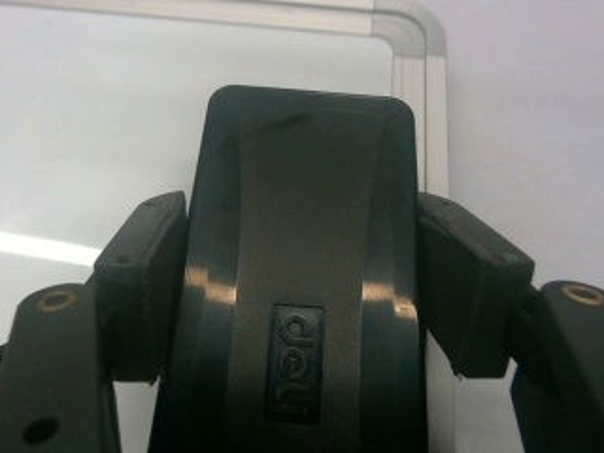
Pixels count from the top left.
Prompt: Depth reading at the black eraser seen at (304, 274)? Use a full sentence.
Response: The black eraser seen at (304, 274) is at a depth of 7.9 centimetres.

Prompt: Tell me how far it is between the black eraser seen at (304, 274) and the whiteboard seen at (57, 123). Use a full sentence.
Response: The segment joining the black eraser seen at (304, 274) and the whiteboard seen at (57, 123) has a length of 10.5 centimetres.

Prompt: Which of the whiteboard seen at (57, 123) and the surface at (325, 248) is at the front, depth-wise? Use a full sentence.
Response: Of the whiteboard seen at (57, 123) and the surface at (325, 248), nearest the camera position is the surface at (325, 248).

